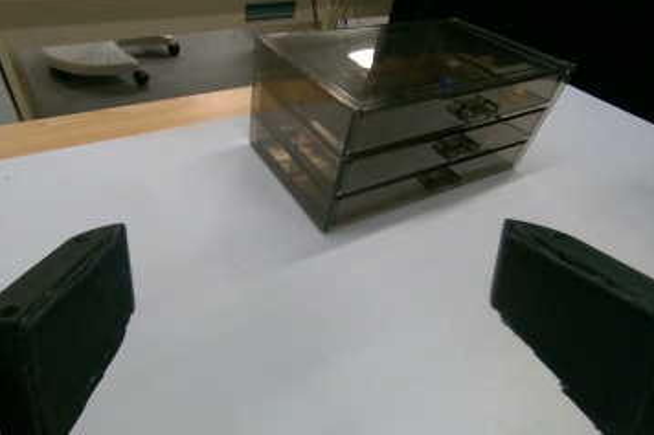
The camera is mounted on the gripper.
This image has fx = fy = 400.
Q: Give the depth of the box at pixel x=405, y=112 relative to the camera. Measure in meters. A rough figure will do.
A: 0.26 meters
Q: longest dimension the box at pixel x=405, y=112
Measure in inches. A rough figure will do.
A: 11 inches
